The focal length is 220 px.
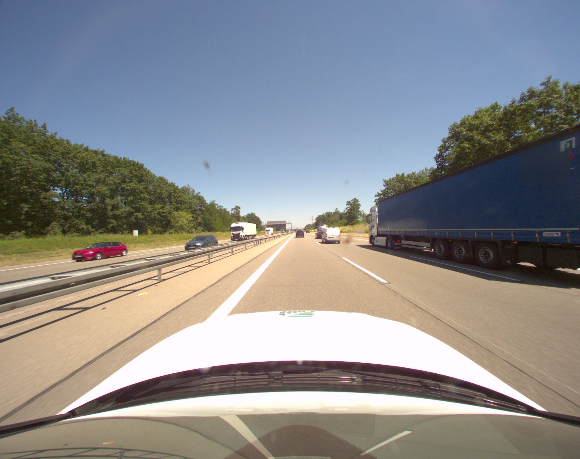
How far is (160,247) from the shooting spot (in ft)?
118

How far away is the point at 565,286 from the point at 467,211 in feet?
13.1

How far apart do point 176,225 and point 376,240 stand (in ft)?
198

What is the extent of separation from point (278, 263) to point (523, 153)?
371 inches

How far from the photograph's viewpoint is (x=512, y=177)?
7.00m

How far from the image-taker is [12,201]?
28602 millimetres

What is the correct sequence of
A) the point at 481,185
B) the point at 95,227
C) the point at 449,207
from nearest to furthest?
the point at 481,185 → the point at 449,207 → the point at 95,227

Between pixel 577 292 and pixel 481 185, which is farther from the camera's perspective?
pixel 481 185

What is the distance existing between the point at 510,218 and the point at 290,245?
17.1 meters

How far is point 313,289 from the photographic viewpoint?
5.59 m

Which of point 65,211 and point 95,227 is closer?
point 65,211

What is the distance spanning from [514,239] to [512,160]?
99.4 inches

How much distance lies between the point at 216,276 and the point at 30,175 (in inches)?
1620

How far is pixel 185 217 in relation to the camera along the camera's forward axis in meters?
66.2

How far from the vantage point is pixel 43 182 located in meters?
34.4

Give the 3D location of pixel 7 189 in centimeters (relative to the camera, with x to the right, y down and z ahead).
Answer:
(-4023, -543, 3045)

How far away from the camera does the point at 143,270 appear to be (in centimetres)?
580

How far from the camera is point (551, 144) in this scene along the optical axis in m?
5.96

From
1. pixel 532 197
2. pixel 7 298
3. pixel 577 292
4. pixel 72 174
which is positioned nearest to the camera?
pixel 7 298

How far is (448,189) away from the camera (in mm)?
9957

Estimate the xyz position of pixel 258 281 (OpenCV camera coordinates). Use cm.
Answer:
(-110, 161, 667)

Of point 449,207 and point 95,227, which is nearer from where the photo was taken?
point 449,207

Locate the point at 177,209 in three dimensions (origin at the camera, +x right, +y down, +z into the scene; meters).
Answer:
(-36.17, -5.82, 67.14)
